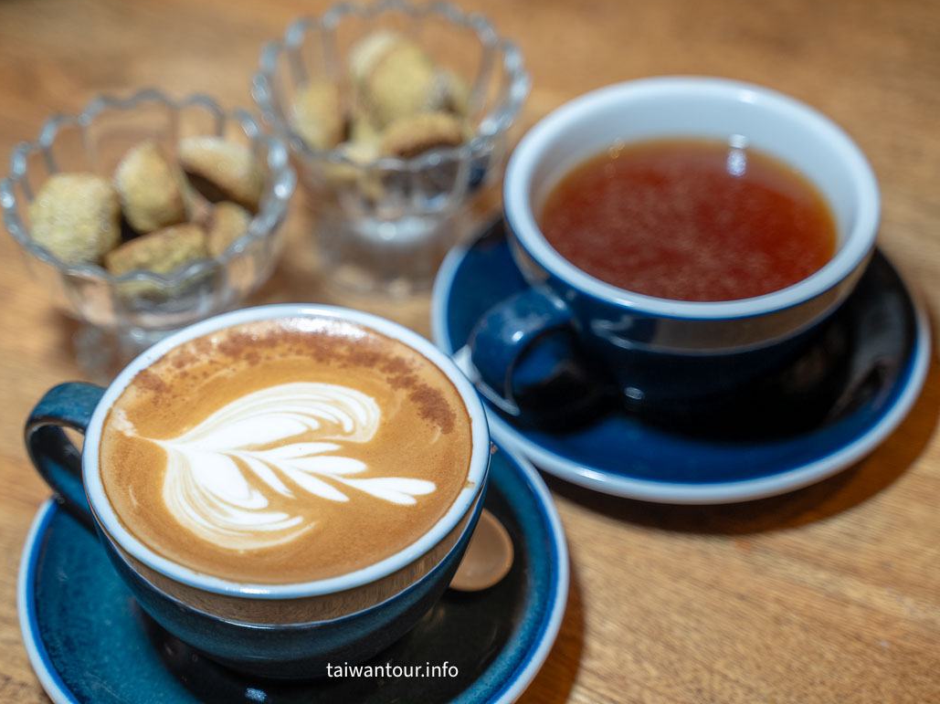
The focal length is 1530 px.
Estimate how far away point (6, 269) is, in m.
0.542
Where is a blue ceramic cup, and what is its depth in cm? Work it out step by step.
Pixel: (259, 606)
Edge pixels: (32, 458), (440, 593)
Span in the image = √((440 - 32)² + (593 - 458)²) = 430 px
Real span ≈ 10.4 cm
Distance from the camera = focal length × real span / span in the image = 1530 × 10.4 / 430 = 37.0 cm
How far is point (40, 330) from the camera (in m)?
0.521
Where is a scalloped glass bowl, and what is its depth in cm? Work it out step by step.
Pixel: (394, 192)
Edge pixels: (379, 290), (407, 1)
Span in the image = √((407 - 379)² + (290 - 1)²) = 290 px
Real span ≈ 10.7 cm
Distance from the camera = focal length × real span / span in the image = 1530 × 10.7 / 290 = 56.5 cm
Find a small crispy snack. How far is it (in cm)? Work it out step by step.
Pixel: (158, 249)
Edge pixels: (103, 264), (205, 238)
Span in the image = √((205 - 103)² + (264 - 238)²) = 105 px
Real span ≈ 3.3 cm
Distance from the camera = focal length × real span / span in the image = 1530 × 3.3 / 105 = 48.1 cm
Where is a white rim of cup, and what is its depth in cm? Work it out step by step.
Pixel: (310, 586)
Edge pixels: (86, 478), (487, 435)
Span in the image = √((487 - 86)² + (478 - 435)²) = 403 px
Real span ≈ 9.9 cm
Distance from the camera = focal length × real span / span in the image = 1530 × 9.9 / 403 = 37.6 cm
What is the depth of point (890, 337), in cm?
47.9
